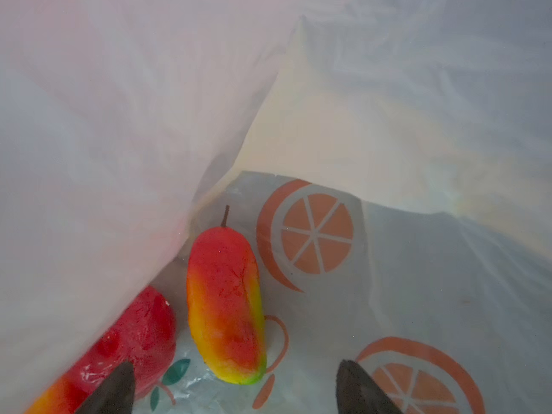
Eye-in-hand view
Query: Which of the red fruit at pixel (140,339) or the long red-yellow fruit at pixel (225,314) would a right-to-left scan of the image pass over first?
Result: the long red-yellow fruit
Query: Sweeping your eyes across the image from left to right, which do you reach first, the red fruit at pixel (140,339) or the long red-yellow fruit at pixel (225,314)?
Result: the red fruit
